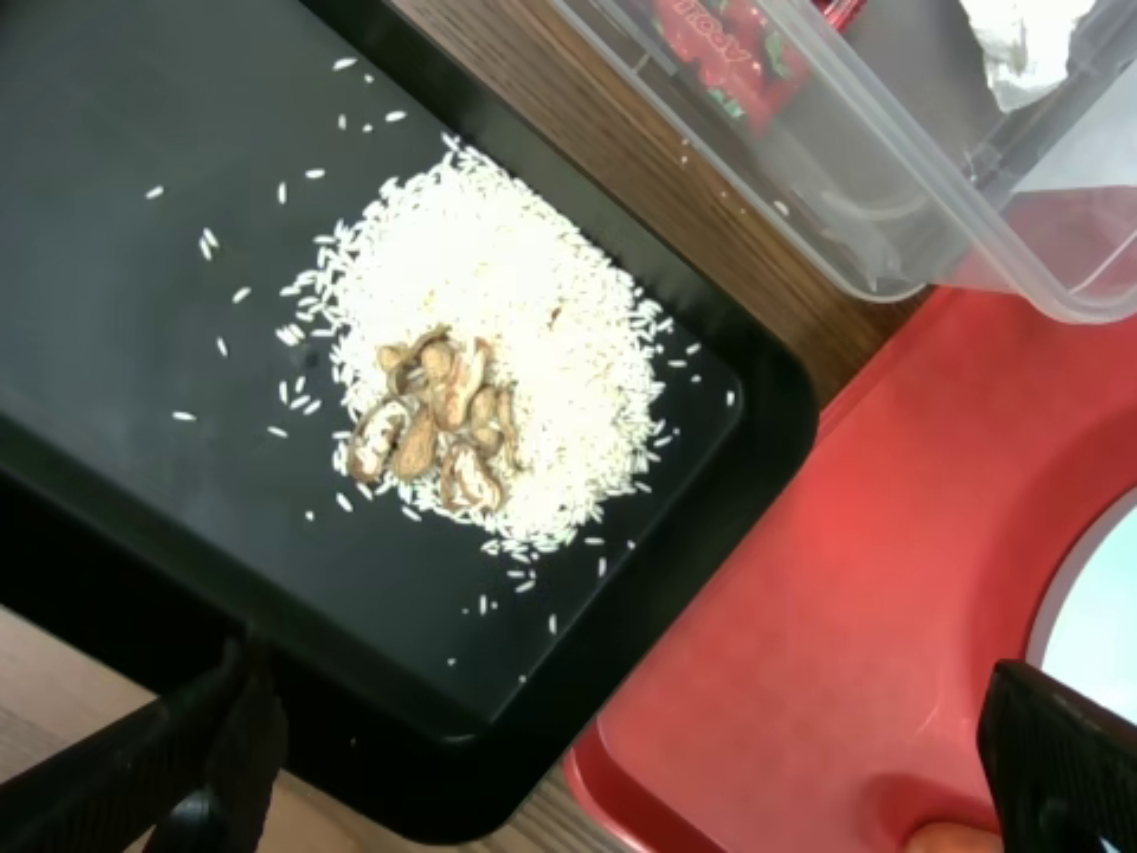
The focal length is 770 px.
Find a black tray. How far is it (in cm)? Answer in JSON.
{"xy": [112, 512], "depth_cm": 23.6}
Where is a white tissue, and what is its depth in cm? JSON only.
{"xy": [1033, 50], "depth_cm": 22.7}
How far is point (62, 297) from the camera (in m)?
0.223
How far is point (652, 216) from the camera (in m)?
0.250
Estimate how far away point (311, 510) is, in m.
0.245
